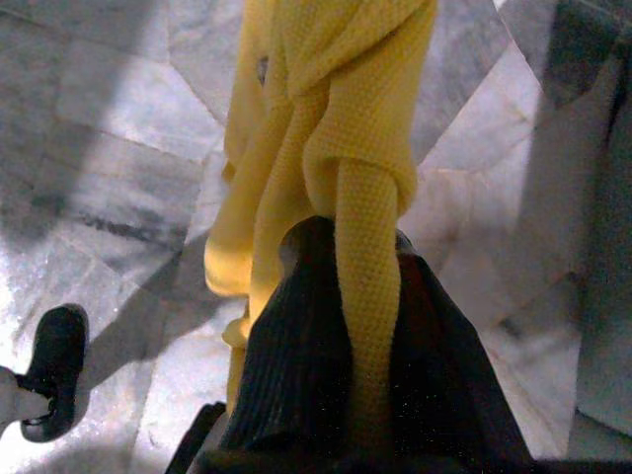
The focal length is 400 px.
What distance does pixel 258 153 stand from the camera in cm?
10.3

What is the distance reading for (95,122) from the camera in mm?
662

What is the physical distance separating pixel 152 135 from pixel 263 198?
0.641 meters

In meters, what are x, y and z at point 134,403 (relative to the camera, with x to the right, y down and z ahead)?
(-0.277, 0.266, 0.608)

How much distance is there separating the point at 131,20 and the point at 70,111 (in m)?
0.192

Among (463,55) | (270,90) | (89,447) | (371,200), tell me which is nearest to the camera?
(371,200)

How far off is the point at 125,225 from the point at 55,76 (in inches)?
11.14

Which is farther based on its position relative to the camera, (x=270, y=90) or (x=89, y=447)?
(x=89, y=447)

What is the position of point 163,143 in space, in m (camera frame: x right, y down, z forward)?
(-0.254, -0.146, 0.668)

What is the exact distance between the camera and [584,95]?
76.8 centimetres

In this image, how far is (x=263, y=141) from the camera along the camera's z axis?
0.100 meters

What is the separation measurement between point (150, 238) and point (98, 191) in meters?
0.116

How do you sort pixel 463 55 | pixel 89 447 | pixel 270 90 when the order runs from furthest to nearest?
pixel 463 55 → pixel 89 447 → pixel 270 90

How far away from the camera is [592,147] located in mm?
760

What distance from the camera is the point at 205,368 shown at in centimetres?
62.8

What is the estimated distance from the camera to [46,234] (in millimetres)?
628

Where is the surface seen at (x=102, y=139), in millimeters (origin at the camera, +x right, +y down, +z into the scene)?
(-353, -150, 659)

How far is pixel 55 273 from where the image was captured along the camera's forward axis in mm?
621

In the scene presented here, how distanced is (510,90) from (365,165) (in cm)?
81.6

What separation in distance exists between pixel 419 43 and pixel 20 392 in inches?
24.23

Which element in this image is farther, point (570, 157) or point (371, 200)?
point (570, 157)

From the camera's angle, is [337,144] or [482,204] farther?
[482,204]

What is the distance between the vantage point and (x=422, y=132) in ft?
2.372
